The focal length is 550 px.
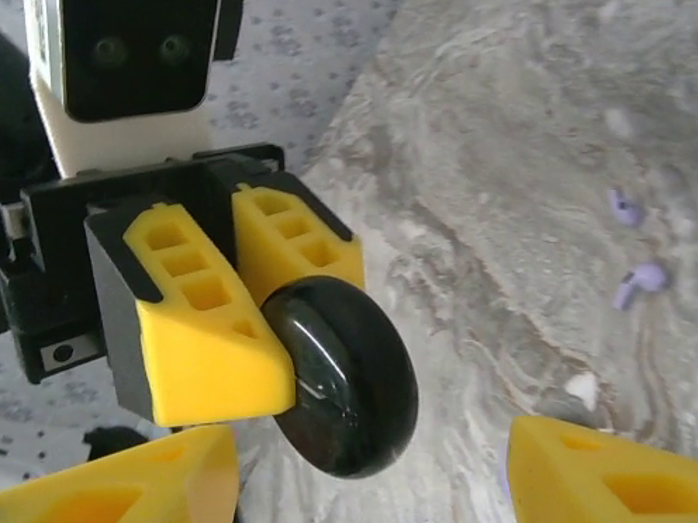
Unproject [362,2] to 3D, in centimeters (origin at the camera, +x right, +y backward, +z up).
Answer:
(1.9, -75.1, 36.4)

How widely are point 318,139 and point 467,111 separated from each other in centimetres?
34.3

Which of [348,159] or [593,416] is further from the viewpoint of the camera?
[348,159]

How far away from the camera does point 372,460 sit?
122mm

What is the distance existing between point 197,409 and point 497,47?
47.4 centimetres

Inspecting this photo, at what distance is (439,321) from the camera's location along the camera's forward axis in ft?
1.384

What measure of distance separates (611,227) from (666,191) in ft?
0.120

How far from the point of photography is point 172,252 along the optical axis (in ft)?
0.464

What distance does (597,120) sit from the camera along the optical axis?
0.373 metres

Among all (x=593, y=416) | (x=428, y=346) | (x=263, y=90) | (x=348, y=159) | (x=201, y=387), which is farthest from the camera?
(x=263, y=90)

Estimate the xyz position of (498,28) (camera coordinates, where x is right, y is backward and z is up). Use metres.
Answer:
(0.144, -0.514, 0.224)

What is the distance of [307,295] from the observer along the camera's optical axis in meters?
0.126

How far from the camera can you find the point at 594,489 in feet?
0.216

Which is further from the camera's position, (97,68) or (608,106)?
(608,106)

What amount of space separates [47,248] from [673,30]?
0.390m

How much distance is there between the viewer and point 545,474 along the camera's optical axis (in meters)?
0.076

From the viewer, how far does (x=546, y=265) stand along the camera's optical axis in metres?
0.361

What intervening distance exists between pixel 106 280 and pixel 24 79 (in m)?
0.118

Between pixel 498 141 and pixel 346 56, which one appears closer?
pixel 498 141

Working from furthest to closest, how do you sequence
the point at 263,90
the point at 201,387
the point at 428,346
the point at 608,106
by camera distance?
the point at 263,90, the point at 428,346, the point at 608,106, the point at 201,387

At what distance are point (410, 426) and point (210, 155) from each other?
12.3 centimetres

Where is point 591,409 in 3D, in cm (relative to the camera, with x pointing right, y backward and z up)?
(13.3, -29.9, -8.1)

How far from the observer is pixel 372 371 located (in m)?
0.116
